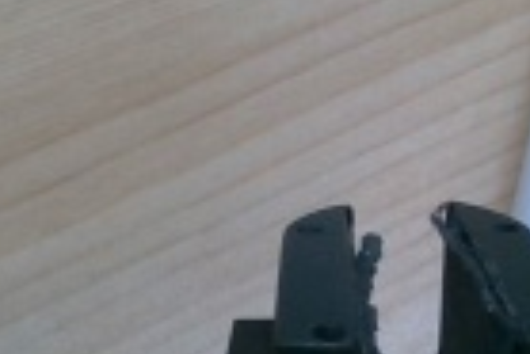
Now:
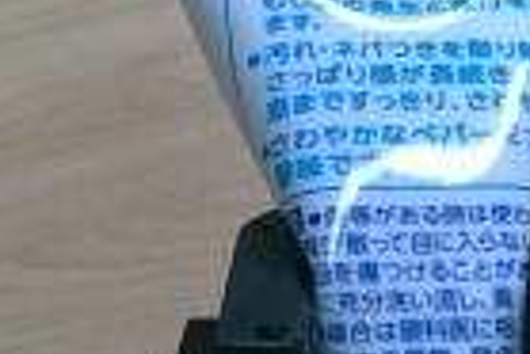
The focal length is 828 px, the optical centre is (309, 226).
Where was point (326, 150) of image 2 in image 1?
moved
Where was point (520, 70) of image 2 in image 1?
moved
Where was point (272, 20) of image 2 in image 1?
moved
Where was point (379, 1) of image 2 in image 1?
moved
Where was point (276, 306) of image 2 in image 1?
on the gripper
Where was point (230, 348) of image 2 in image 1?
on the gripper
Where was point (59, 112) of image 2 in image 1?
out of view
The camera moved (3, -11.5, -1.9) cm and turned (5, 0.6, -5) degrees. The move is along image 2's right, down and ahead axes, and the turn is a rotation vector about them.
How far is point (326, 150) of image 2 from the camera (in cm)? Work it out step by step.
In image 1: it moved, so can't triangulate
Estimated depth ≈ 8.6 cm
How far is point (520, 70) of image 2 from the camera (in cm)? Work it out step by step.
In image 1: it moved, so can't triangulate
Estimated depth ≈ 8.7 cm
